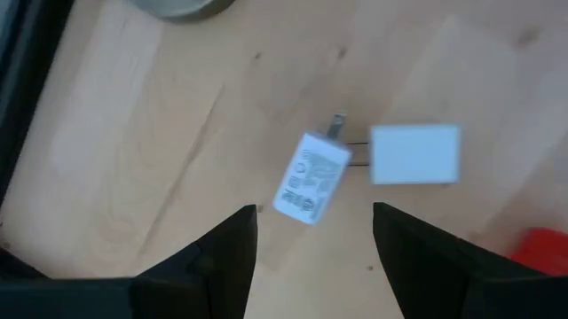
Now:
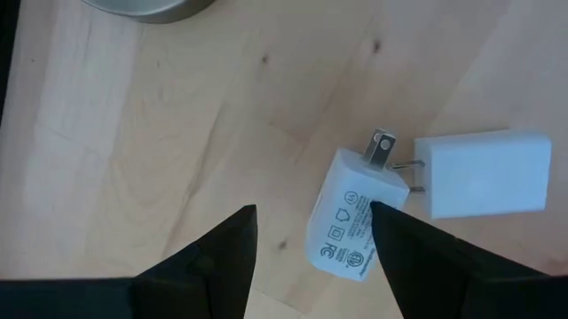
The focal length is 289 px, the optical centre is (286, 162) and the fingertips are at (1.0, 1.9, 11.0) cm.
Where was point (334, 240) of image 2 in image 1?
[292, 188]
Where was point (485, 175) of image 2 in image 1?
[412, 151]
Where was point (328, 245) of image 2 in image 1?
[288, 191]
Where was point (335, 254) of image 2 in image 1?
[293, 200]
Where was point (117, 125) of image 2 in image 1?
[135, 100]
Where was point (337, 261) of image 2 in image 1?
[294, 206]
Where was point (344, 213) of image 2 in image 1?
[301, 167]
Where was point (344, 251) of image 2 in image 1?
[300, 197]
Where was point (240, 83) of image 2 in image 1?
[236, 74]
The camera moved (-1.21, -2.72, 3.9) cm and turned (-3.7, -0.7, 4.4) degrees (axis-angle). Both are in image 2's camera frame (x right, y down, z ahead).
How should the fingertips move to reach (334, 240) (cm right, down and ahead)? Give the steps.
Match in image 1: (292, 188)
Lens distortion: small
Without the rotation = (292, 188) rotated by (3.7, 0.7, -4.4) degrees = (297, 169)
Disparity in y = 169 - 240 = -71 px
Pixels from centre = 169 - 162 = 7 px
Depth = (focal length × move down - pixels from centre × move ahead) / disparity = (289 × (-2.72) - 7 × 3.9) / (-71) = (-786.08 - 27.3) / (-71) = -813.38 / (-71) = 11.5 cm
Right of the camera = (x - centre x) × depth / focal length = (334 - 286) × 11.5 / 289 = 1.9 cm
Down from the camera = (y - centre y) × depth / focal length = (240 - 162) × 11.5 / 289 = 3.1 cm
From the fingertips = (right, down, depth) - fingertips = (1.9, 3.1, 11.5) - (1.0, 1.9, 11.0) = (0.9, 1.2, 0.5) cm
If I closed now, would that point be between the fingertips? maybe
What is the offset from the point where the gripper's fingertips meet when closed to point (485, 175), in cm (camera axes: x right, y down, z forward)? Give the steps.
Match in image 1: (412, 151)
Lens distortion: small
Without the rotation = (412, 151) rotated by (3.7, 0.7, -4.4) degrees = (415, 122)
Disparity in x = 415 - 485 = -70 px
Pixels from centre = 415 - 286 = 129 px
Depth = (focal length × move right - pixels from centre × move ahead) / disparity = (289 × (-1.21) - 129 × 3.9) / (-70) = (-349.69 - 503.1) / (-70) = -852.79 / (-70) = 12.2 cm
Right of the camera = (x - centre x) × depth / focal length = (485 - 286) × 12.2 / 289 = 8.4 cm
Down from the camera = (y - centre y) × depth / focal length = (175 - 162) × 12.2 / 289 = 0.5 cm
From the fingertips = (right, down, depth) - fingertips = (8.4, 0.5, 12.2) - (1.0, 1.9, 11.0) = (7.4, -1.4, 1.2) cm
If I closed now, would that point be between the fingertips? no
